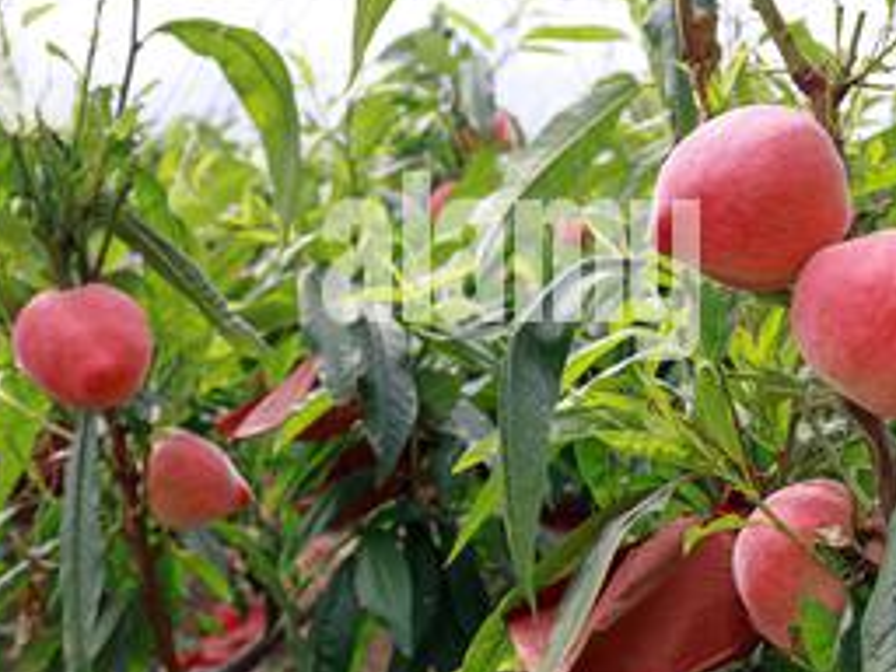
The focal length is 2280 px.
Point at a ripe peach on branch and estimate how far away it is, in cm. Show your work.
Location: (754, 197)
Edge pixels: (656, 239), (838, 159)
Apparent span = sqrt((838 - 656)^2 + (239 - 159)^2) = 199 px
Real span ≈ 7.3 cm
Distance = focal length * real span / apparent span = 2280 * 7.3 / 199 = 83.6 cm
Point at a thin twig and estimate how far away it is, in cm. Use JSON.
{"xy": [155, 607], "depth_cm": 139.2}
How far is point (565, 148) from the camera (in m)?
0.97
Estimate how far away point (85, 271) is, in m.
1.31
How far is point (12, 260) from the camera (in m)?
1.36
